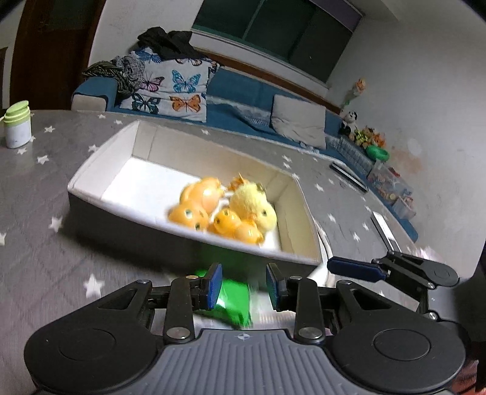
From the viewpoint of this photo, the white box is 27.3cm away.
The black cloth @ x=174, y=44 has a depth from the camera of 117.2cm.
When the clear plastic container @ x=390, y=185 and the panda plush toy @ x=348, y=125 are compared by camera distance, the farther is the panda plush toy.
